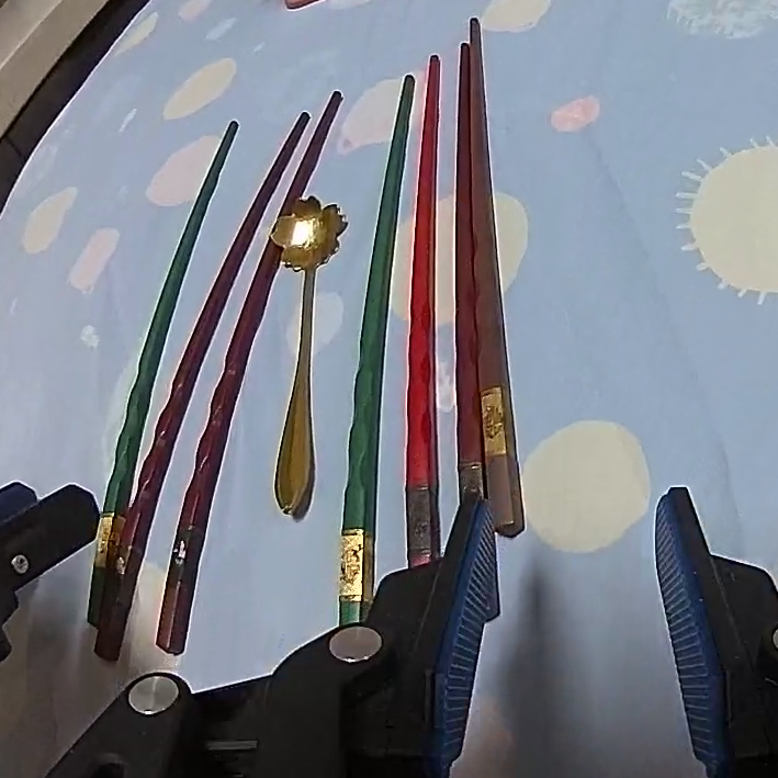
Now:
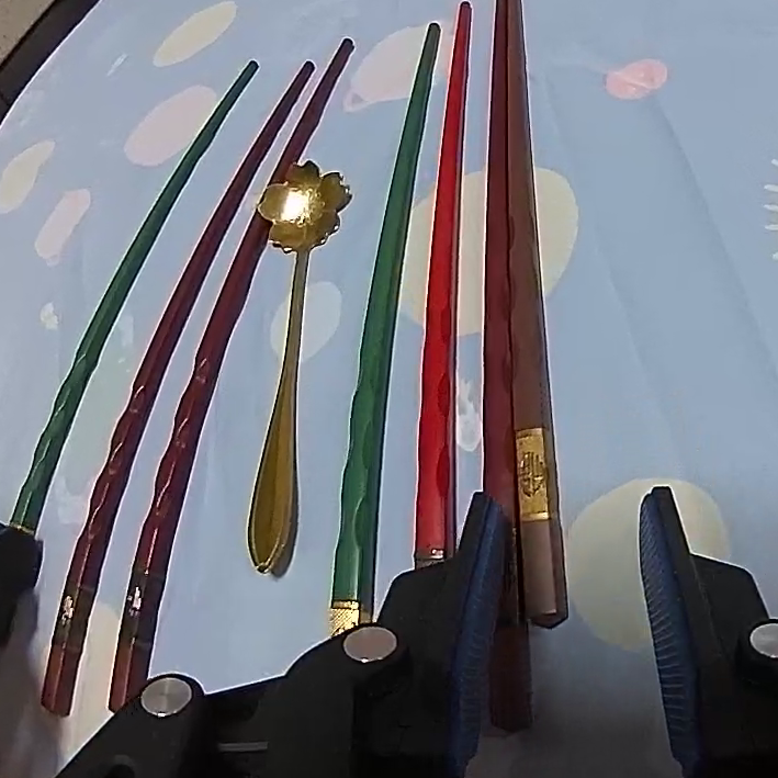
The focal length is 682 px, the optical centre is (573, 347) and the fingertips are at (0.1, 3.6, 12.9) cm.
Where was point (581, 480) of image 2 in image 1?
[532, 425]
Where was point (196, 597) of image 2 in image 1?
[232, 543]
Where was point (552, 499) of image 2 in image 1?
[509, 439]
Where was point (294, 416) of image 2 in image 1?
[308, 395]
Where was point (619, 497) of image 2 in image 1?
[562, 437]
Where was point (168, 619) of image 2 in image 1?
[207, 565]
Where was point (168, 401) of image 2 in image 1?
[204, 391]
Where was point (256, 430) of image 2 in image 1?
[278, 409]
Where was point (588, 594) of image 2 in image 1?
[540, 510]
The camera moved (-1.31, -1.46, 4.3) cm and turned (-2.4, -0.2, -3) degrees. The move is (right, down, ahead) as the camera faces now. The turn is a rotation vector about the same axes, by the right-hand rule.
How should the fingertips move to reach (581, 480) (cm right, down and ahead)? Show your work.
Same point in image 1: (532, 425)
Lens distortion: small
With the camera's turn undone = (532, 425) rotated by (2.4, 0.2, 3) degrees = (531, 394)
Shift in y = 394 − 480 = -86 px
Pixels from centre = 394 − 347 = 47 px
Depth = (focal length × move down − pixels from centre × move ahead) / shift = (682 × (-1.46) − 47 × 4.3) / (-86) = (-995.72 − 202.1) / (-86) = -1197.82 / (-86) = 13.9 cm
Right of the camera = (x − centre x) × depth / focal length = (581 − 573) × 13.9 / 682 = 0.2 cm
Down from the camera = (y − centre y) × depth / focal length = (480 − 347) × 13.9 / 682 = 2.7 cm
From the fingertips = (right, down, depth) − fingertips = (0.2, 2.7, 13.9) − (0.1, 3.6, 12.9) = (0.1, -0.9, 1.0) cm
Would the fingertips close on that exact spot? maybe
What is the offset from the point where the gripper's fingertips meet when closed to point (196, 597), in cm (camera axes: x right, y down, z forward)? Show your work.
Same point in image 1: (232, 543)
Lens distortion: too large to triangulate
Estimated depth ≈ 13.8 cm
Right of the camera ≈ -9.1 cm
Down from the camera ≈ 6.0 cm
From the fingertips = (right, down, depth) − fingertips = (-9.1, 6.0, 13.8) − (0.1, 3.6, 12.9) = (-9.2, 2.4, 0.9) cm
Would the fingertips close on that exact spot? no
